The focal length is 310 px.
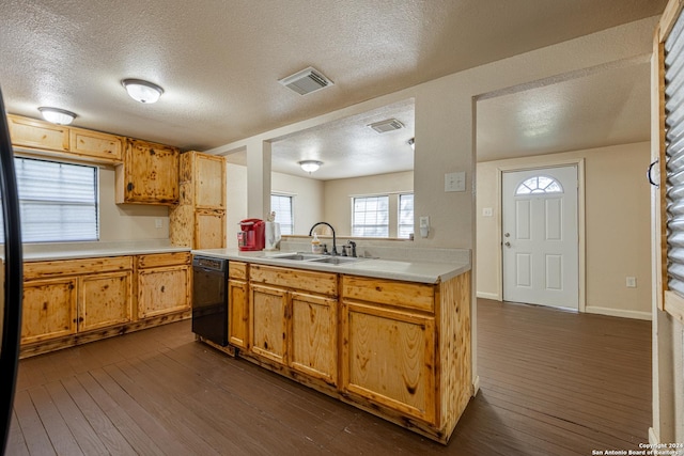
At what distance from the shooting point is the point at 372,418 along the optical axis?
187cm

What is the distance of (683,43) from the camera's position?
1221 millimetres

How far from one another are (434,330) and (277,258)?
1384 millimetres

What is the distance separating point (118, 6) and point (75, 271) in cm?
255

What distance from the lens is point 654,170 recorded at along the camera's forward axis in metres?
1.53

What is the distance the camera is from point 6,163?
0.58m

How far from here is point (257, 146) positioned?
367 cm

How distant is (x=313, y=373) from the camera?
6.88ft

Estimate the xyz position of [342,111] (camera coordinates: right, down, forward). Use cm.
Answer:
(0, -108, 285)

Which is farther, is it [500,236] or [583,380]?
[500,236]

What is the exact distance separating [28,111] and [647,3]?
4669 millimetres

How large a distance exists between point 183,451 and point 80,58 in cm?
247

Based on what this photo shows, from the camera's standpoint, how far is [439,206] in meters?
2.23

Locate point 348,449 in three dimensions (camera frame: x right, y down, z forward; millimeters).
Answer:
(36, 1156, 1610)

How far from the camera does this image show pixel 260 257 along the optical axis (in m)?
2.49

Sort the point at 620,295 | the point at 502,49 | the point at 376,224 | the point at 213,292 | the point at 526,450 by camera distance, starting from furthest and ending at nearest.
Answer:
the point at 376,224 → the point at 620,295 → the point at 213,292 → the point at 502,49 → the point at 526,450

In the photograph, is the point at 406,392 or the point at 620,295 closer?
the point at 406,392

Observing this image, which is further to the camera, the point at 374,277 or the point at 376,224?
the point at 376,224

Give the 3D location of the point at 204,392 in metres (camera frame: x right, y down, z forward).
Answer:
(-0.95, 1.14, 2.14)

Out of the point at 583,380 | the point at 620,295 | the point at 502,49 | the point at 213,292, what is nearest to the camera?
the point at 502,49

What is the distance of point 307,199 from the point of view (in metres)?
6.94

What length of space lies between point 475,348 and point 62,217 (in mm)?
4365

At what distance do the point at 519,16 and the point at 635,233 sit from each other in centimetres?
369
